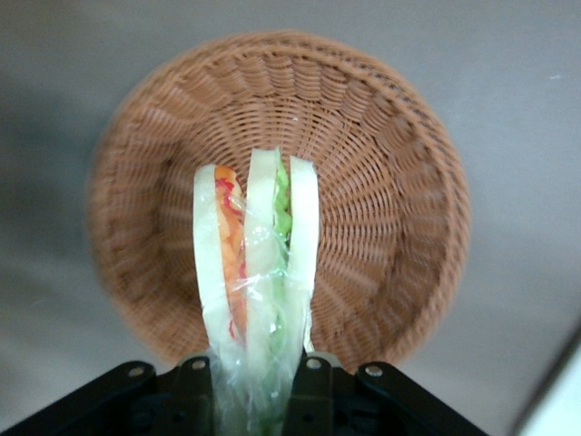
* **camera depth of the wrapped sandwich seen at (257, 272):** 12.6 centimetres
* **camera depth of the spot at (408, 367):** 35.7 centimetres
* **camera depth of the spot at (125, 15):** 28.4 centimetres
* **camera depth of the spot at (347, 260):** 31.1 centimetres
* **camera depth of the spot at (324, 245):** 31.0 centimetres
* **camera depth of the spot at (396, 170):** 29.0 centimetres
